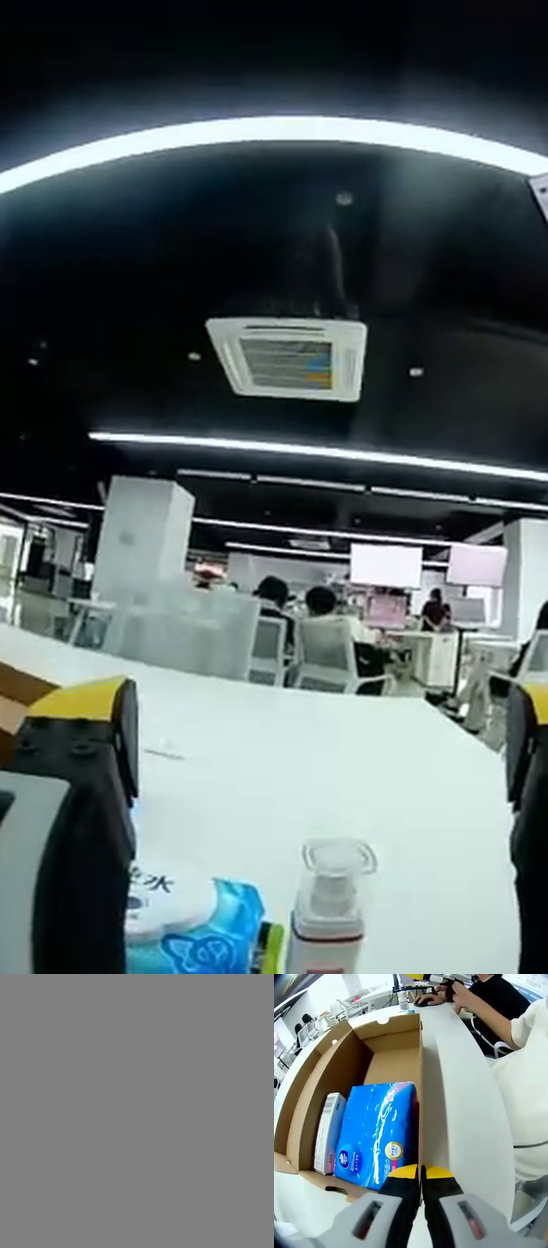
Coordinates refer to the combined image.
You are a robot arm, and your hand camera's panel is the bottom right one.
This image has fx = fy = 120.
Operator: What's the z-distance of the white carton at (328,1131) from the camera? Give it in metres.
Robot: about 0.135 metres
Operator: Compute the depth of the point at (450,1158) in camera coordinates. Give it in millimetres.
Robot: about 159 millimetres
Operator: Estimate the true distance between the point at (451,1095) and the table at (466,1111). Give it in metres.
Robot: about 0.038 metres
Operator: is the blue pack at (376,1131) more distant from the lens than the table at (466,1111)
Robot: no
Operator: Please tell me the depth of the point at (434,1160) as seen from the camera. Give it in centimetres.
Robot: about 16.2 centimetres
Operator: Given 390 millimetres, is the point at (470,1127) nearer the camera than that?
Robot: yes
